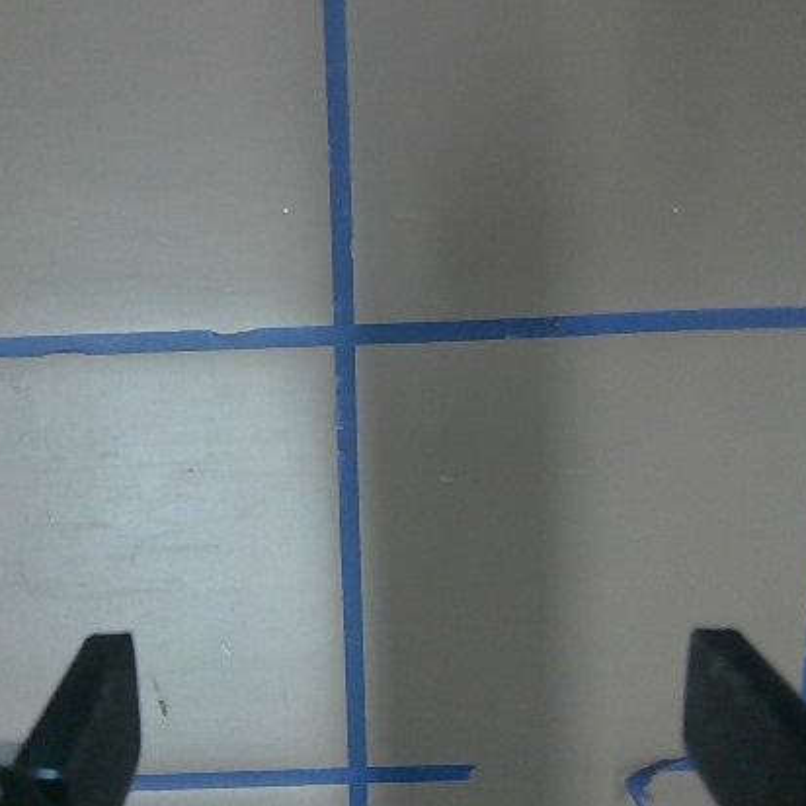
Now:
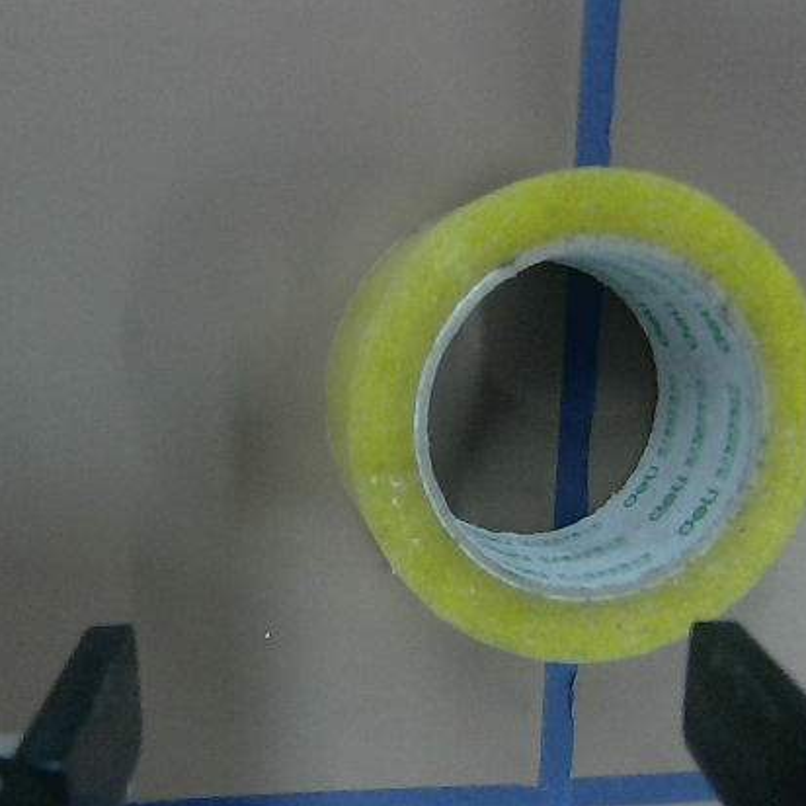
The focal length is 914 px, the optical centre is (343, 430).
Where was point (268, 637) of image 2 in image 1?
[673, 213]
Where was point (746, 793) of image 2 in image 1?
on the gripper
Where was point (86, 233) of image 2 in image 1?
out of view
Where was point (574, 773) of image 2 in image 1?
out of view
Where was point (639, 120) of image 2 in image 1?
out of view
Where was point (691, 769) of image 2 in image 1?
out of view
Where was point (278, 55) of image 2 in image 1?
out of view
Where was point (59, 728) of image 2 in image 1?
on the gripper
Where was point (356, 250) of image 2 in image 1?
out of view
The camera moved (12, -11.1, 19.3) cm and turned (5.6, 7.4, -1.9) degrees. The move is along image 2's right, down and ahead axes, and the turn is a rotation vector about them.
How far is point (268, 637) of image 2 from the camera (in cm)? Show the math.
In image 1: (673, 213)
Lens distortion: small
Corrected for the turn = (673, 213) rotated by (-5.6, -7.4, 1.9) degrees = (545, 320)
Shift in y = 320 - 637 = -317 px
Pixels from centre = 320 - 430 = -110 px
Depth = (focal length * move down - pixels from centre * move ahead) / shift = (914 * (-11.1) - (-110) * 19.3) / (-317) = (-10145.4 - (-2123)) / (-317) = -8022.4 / (-317) = 25.3 cm
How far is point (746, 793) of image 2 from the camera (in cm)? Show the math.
In image 1: it moves with the camera, so can't triangulate
Depth by eye ≈ 12.3 cm
